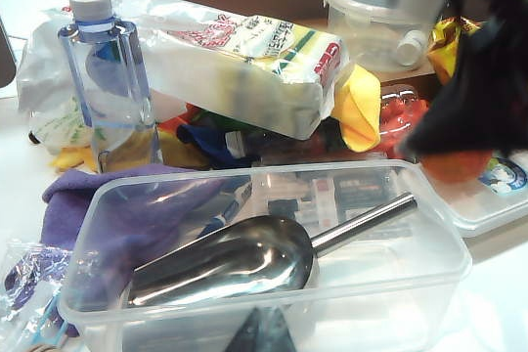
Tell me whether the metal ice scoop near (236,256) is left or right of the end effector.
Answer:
left
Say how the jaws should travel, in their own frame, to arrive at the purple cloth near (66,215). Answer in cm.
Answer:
left 21.6 centimeters, down 17.1 centimeters, forward 26.0 centimeters
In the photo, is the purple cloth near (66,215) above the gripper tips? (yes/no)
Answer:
yes
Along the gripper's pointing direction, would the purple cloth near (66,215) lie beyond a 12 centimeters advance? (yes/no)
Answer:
yes
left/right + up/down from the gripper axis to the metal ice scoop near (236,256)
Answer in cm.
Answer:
left 6.0 centimeters, down 19.6 centimeters
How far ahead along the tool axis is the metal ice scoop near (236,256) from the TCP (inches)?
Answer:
about 9.3 inches
